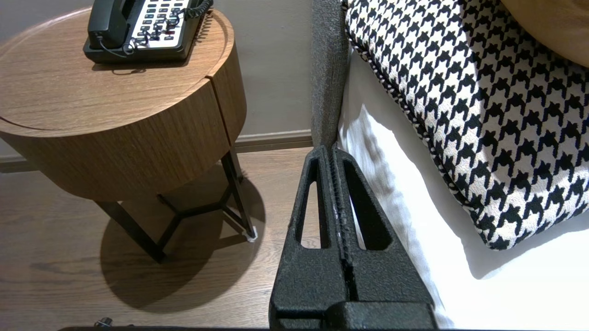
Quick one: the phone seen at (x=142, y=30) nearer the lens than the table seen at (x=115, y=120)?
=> no
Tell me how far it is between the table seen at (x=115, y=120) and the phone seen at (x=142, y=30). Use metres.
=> 0.173 metres
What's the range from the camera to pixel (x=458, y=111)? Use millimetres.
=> 288 millimetres
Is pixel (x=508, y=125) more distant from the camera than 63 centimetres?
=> no
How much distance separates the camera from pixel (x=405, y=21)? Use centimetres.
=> 36.8 centimetres
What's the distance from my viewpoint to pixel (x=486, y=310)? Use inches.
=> 10.3 inches
